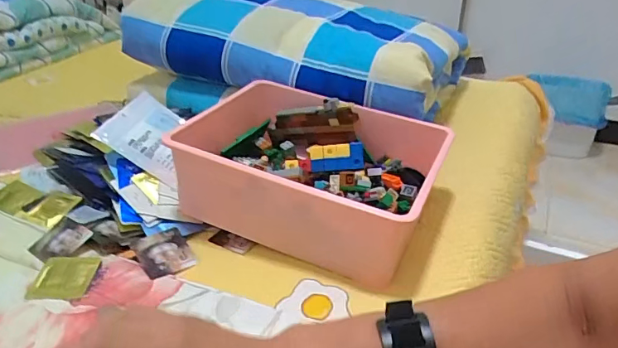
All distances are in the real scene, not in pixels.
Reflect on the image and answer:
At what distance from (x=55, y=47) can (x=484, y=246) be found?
1.145m

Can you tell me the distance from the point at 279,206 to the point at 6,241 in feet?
1.167

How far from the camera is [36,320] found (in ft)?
1.591

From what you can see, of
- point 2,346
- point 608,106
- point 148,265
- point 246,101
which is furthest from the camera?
point 608,106

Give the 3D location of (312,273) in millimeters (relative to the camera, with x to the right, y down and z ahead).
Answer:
(4, 112, 536)

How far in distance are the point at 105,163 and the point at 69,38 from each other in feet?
2.489

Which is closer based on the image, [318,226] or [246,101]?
[318,226]

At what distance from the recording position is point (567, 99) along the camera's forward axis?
1.646 m

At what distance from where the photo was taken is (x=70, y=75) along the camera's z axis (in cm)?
112.2

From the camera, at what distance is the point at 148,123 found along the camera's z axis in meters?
0.670

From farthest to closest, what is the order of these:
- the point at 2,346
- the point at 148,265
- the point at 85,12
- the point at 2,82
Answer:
1. the point at 85,12
2. the point at 2,82
3. the point at 148,265
4. the point at 2,346

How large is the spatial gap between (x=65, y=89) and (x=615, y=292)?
1136 mm

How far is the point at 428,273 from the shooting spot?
537mm

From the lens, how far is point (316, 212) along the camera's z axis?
1.632 ft

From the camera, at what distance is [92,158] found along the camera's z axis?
66.5cm

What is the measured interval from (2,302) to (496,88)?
3.189 feet

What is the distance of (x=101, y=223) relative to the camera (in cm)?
59.5

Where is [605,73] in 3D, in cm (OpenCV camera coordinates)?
(103.6, -35.2, 165.8)

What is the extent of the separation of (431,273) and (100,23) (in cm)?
120.8

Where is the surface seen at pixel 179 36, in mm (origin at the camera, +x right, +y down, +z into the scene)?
(-223, -236, 816)

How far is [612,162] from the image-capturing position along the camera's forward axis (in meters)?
1.707

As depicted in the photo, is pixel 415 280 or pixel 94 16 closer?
pixel 415 280
